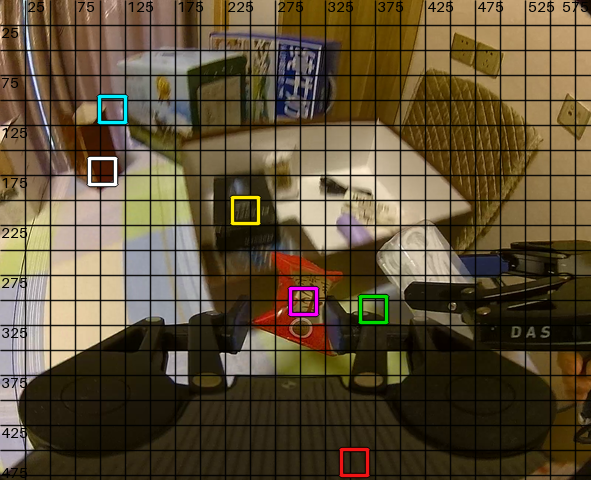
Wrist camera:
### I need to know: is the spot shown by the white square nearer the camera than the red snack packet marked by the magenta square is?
no

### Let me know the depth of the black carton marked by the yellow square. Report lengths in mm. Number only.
338

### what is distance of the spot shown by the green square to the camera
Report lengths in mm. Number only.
328

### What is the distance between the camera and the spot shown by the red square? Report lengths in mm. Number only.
36

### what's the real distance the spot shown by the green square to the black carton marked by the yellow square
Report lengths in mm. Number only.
204

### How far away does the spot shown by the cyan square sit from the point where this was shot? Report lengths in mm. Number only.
1037

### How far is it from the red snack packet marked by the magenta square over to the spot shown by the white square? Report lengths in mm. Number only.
475

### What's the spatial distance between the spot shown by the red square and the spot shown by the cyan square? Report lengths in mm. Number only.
1475

